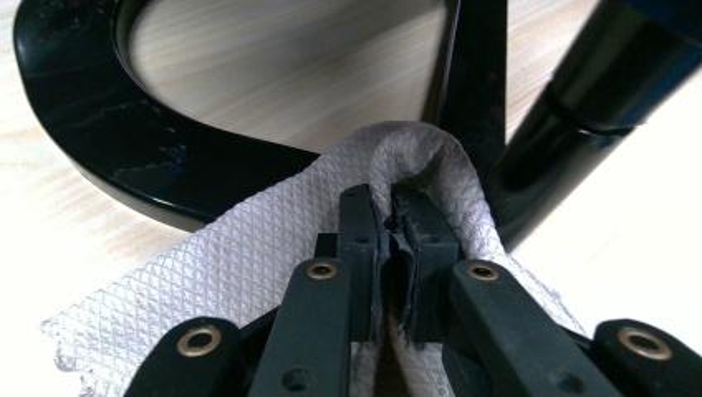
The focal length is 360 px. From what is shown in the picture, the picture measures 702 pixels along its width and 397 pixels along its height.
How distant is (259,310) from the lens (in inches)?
3.73

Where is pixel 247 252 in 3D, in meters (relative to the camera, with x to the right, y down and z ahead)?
(-0.028, 0.015, 0.099)

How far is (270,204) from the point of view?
10.7 centimetres

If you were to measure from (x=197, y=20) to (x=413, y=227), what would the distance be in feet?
0.592

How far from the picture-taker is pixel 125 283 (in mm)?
92

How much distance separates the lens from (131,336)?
0.289 ft

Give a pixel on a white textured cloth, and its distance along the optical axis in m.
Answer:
(249, 265), 0.098 m

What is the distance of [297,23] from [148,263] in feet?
0.514

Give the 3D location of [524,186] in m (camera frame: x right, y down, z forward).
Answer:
(0.045, -0.003, 0.093)

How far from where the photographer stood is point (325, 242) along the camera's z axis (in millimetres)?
91

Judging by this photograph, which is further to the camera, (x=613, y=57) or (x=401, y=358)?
(x=401, y=358)

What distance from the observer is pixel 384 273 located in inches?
3.65

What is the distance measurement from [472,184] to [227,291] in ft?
0.235

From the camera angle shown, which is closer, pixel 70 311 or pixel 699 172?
pixel 70 311

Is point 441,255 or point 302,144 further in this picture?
point 302,144

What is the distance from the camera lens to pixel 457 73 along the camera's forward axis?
0.167 metres

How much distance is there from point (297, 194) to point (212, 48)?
11.7 cm

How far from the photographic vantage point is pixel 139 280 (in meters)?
0.093
